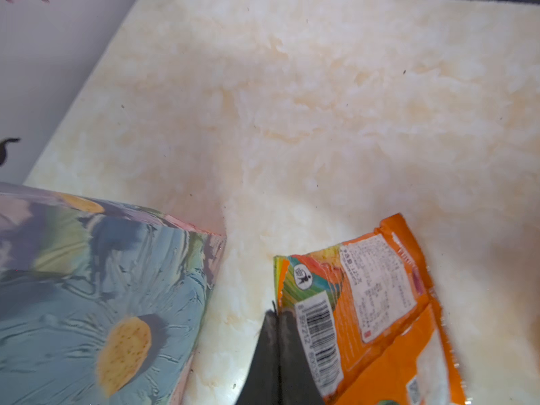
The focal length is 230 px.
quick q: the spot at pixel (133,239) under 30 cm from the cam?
yep

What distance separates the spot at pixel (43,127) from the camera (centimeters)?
approx. 45.8 cm

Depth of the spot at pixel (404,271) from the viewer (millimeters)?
approx. 182 mm

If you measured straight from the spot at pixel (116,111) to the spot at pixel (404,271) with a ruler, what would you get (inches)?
approx. 17.9 in

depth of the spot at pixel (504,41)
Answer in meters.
approx. 0.219 m

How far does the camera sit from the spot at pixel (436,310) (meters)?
approx. 0.189 m

